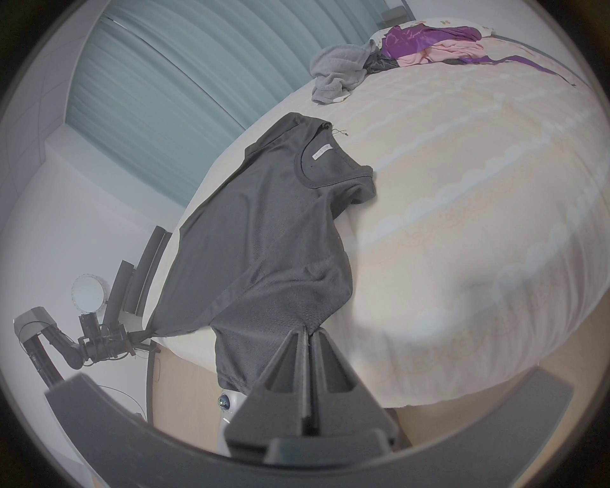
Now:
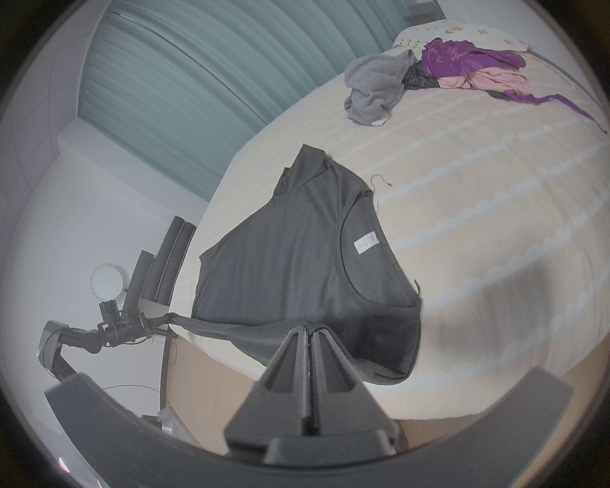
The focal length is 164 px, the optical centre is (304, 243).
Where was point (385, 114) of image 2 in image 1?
[346, 92]
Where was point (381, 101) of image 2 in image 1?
[341, 79]
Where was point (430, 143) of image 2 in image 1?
[385, 100]
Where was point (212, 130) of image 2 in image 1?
[192, 137]
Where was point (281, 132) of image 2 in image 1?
[256, 129]
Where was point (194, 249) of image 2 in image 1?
[169, 249]
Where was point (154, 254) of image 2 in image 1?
[135, 264]
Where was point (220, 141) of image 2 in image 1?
[201, 148]
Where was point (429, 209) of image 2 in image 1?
[385, 141]
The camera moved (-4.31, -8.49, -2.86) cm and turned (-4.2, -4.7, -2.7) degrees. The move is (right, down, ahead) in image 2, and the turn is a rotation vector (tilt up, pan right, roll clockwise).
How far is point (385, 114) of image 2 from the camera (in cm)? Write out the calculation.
Same point in image 1: (346, 92)
Lens distortion: too large to triangulate
Depth ≈ 29.1 cm
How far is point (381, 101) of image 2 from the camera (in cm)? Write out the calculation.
Same point in image 1: (341, 79)
Lens distortion: too large to triangulate
Depth ≈ 26.9 cm
